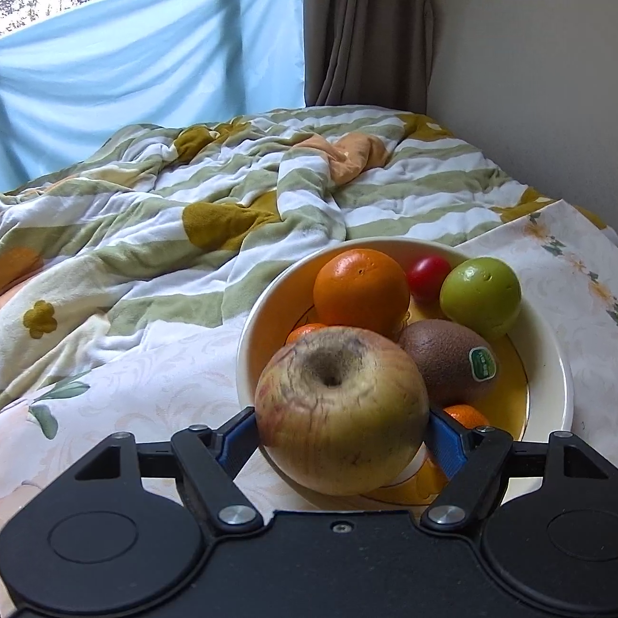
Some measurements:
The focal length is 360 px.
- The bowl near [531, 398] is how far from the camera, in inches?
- 8.0 inches, roughly.
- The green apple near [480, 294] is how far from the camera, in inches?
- 7.9 inches, roughly.
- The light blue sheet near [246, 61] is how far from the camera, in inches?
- 38.9 inches, roughly.
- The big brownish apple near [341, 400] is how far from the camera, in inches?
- 4.7 inches, roughly.
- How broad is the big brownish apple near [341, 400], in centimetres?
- Approximately 6.3 centimetres.
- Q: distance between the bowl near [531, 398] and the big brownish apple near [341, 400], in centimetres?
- Around 14.9 centimetres.
